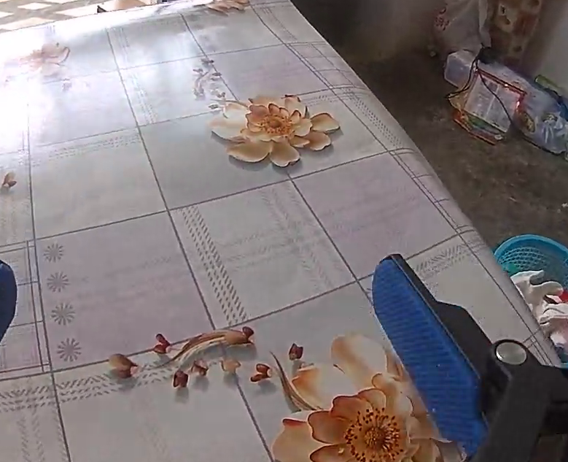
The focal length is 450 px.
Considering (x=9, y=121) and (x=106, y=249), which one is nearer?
(x=106, y=249)

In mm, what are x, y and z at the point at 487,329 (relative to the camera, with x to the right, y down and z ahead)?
(136, 70, 272)

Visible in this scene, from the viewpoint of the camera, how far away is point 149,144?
0.34 m

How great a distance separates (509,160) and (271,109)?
3.345ft

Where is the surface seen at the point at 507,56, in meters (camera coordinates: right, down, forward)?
(0.844, -0.573, 1.406)

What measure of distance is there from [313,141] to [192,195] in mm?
116

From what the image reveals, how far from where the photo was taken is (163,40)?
0.44 m

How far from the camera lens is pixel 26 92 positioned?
35.9cm

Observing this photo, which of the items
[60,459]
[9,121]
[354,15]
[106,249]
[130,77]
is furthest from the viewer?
[354,15]

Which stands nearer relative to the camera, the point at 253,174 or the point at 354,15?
the point at 253,174

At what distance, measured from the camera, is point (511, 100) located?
3.990ft

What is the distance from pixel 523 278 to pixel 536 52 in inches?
48.92

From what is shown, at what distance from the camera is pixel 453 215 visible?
13.29 inches

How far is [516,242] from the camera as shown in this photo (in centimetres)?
67.9

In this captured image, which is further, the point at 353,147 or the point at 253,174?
the point at 353,147

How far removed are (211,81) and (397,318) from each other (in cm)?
35.7

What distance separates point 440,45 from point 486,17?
206 millimetres

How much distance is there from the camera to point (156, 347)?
23.9 centimetres

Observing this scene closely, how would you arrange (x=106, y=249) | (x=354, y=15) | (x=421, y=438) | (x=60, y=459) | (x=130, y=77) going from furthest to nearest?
(x=354, y=15) → (x=130, y=77) → (x=106, y=249) → (x=421, y=438) → (x=60, y=459)

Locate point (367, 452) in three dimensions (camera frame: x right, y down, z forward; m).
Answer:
(0.048, 0.118, 0.216)

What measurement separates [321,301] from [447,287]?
90 millimetres

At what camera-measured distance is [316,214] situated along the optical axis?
1.050 ft

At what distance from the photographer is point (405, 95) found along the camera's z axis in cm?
128.9
